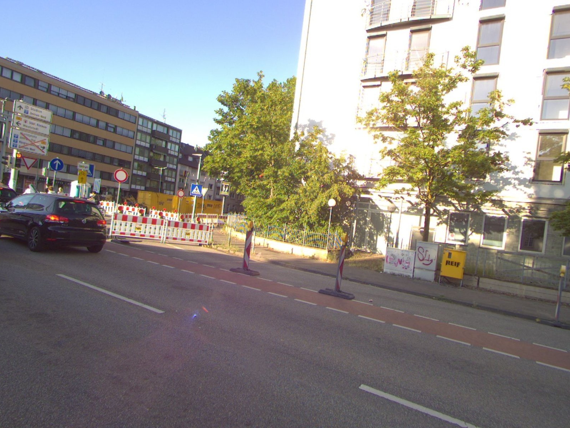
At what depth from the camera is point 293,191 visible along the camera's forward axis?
61.4ft

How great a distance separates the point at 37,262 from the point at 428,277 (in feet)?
39.7

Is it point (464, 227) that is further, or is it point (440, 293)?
point (464, 227)

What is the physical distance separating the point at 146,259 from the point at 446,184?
39.0ft

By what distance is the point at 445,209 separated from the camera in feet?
59.8

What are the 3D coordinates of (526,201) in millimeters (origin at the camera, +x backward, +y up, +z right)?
(-16504, 554, 11325)

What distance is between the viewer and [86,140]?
61.9 m

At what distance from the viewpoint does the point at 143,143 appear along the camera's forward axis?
7060cm

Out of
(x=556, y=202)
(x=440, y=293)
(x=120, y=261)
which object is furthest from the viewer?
(x=556, y=202)

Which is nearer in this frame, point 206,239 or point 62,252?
point 62,252

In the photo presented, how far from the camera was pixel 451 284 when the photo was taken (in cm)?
1283

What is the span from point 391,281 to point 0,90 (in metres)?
60.0

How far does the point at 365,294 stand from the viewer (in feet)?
30.9

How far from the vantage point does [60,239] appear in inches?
345

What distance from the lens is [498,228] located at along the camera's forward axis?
1713 centimetres

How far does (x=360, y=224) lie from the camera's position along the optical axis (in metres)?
20.3

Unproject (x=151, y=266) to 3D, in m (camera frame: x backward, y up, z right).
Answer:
(-9.14, -1.33, -3.48)

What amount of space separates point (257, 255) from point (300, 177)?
15.9 ft

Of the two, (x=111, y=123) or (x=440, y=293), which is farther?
(x=111, y=123)

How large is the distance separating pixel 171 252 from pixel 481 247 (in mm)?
14581

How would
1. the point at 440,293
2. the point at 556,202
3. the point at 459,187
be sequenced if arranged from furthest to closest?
the point at 556,202
the point at 459,187
the point at 440,293

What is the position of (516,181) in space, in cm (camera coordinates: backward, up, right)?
(-1685, 151, 1105)

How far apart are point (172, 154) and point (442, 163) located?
71.8m
